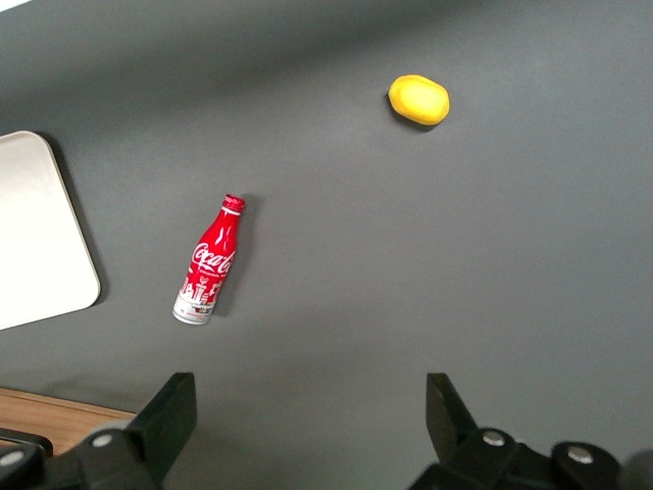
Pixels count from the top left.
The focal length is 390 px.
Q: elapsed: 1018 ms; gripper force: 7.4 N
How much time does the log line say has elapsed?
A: 1018 ms
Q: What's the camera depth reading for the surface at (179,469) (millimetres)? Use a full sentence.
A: The surface at (179,469) appears at a camera distance of 644 millimeters.
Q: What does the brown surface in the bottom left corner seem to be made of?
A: Wood, by the look of it
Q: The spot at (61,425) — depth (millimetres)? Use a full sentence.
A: From the viewpoint of this photo, the spot at (61,425) is 603 millimeters away.
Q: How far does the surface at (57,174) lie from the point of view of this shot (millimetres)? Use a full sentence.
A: The surface at (57,174) lies at roughly 572 millimeters from the camera.
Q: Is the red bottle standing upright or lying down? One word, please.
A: Lying
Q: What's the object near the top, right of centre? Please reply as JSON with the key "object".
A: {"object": "lemon"}
